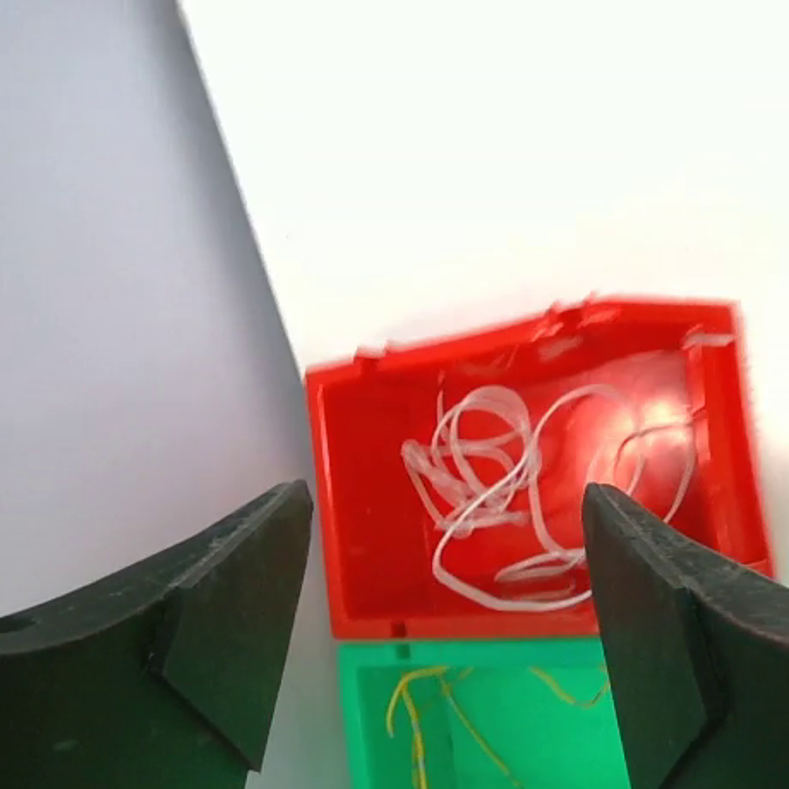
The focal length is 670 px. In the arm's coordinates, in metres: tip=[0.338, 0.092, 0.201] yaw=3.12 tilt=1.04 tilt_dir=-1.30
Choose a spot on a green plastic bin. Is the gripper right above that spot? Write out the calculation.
Green plastic bin: at (560, 746)
Spot straight below the gripper: (633, 482)
Offset right in the picture ≈ -0.038 m
Offset up in the picture ≈ -0.127 m
Picture right, in the arm's axes = (cos(yaw), sin(yaw)) = (cos(3.12), sin(3.12)) = (-1.000, 0.022)
Picture up, in the arm's axes = (-sin(yaw), cos(yaw)) = (-0.022, -1.000)
Move = offset right · picture right + offset up · picture up = -0.038 · (-1.000, 0.022) + (-0.127) · (-0.022, -1.000) = (0.041, 0.126) m
New position = tip + move = (0.338, 0.092) + (0.041, 0.126) = (0.379, 0.218) m
Distance to move = √(0.041² + 0.126²) = 0.133 m
Lined up (within 0.02 m)? 0.133 ≥ 0.02, so no
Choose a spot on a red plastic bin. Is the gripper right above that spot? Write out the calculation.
Red plastic bin: at (669, 355)
Spot straight below the gripper: (633, 482)
Offset right in the picture ≈ 0.019 m
Offset up in the picture ≈ 0.057 m
Picture right, in the arm's axes = (cos(yaw), sin(yaw)) = (cos(3.12), sin(3.12)) = (-1.000, 0.022)
Picture up, in the arm's axes = (-sin(yaw), cos(yaw)) = (-0.022, -1.000)
Move = offset right · picture right + offset up · picture up = 0.019 · (-1.000, 0.022) + 0.057 · (-0.022, -1.000) = (-0.020, -0.057) m
New position = tip + move = (0.338, 0.092) + (-0.020, -0.057) = (0.318, 0.035) m
Distance to move = √((-0.020)² + (-0.057)²) = 0.060 m
Lined up (within 0.02 m)? 0.060 ≥ 0.02, so no
